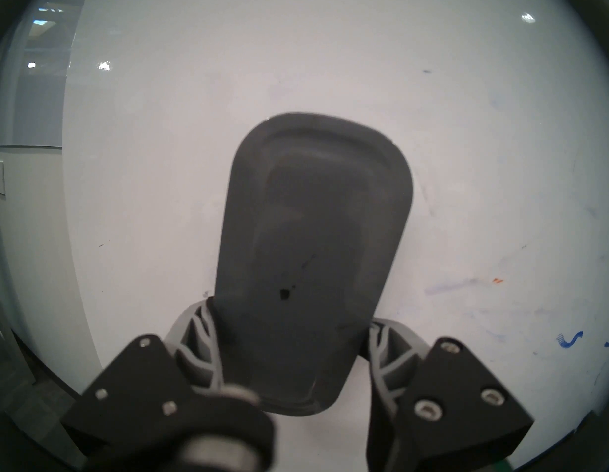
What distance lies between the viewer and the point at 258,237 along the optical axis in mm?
87

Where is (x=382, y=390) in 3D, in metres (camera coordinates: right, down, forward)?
(0.022, 0.043, 0.063)

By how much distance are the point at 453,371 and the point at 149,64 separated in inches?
6.46

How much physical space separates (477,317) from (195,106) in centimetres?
15.4

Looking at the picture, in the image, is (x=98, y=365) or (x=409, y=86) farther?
(x=98, y=365)

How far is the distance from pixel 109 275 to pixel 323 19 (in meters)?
0.173

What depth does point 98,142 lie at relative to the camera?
0.107 metres

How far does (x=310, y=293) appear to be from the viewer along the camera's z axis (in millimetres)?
91

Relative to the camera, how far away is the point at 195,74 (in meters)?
0.090

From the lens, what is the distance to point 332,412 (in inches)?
5.22

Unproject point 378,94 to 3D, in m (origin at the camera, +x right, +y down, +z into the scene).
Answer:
(0.027, -0.051, 0.082)

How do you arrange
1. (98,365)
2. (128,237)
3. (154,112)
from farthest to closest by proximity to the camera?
1. (98,365)
2. (128,237)
3. (154,112)

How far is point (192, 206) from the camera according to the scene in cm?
10.8

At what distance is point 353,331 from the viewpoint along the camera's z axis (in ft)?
0.305

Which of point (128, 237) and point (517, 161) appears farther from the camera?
point (128, 237)

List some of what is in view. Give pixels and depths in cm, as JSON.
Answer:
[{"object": "white whiteboard", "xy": [464, 130], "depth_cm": 8.0}, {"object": "dark grey eraser", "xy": [314, 254], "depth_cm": 8.6}]

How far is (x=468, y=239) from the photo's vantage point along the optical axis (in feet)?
0.299
